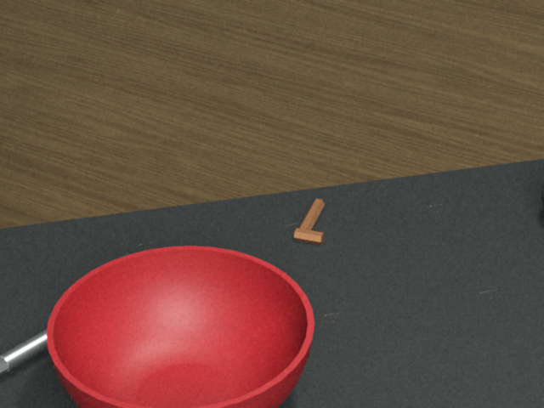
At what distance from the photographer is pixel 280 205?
2.579 ft

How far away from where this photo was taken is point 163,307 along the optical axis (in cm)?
66.7

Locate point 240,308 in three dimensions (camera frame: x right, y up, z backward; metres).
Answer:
(-0.016, -0.054, -0.662)

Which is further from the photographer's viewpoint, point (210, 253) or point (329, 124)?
point (329, 124)

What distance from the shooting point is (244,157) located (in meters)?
3.20

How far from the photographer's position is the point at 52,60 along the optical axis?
3.65 meters

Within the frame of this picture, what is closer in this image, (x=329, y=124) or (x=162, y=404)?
(x=162, y=404)

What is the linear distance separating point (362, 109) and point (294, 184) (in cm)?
41.3

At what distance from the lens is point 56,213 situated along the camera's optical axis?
299.2 cm

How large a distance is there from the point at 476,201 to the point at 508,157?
2.45 m

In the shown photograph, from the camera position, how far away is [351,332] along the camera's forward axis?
26.84 inches

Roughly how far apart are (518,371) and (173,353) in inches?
6.95

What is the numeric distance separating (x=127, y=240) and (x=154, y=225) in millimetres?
21

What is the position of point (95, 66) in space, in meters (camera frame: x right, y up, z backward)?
(-0.497, 0.387, -3.620)

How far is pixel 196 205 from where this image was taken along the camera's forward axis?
787 mm

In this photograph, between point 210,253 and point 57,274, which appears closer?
point 210,253

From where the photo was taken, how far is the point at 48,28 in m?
3.83
